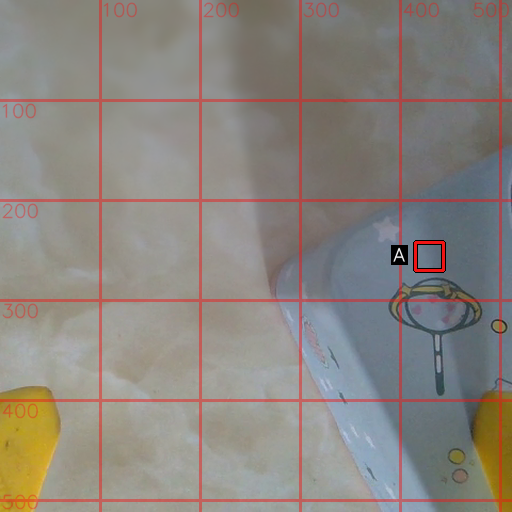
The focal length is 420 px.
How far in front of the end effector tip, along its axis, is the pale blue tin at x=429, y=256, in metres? 0.016 m.
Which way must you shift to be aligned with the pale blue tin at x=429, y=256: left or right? Right.
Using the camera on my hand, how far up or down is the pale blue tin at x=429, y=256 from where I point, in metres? 0.031 m up.
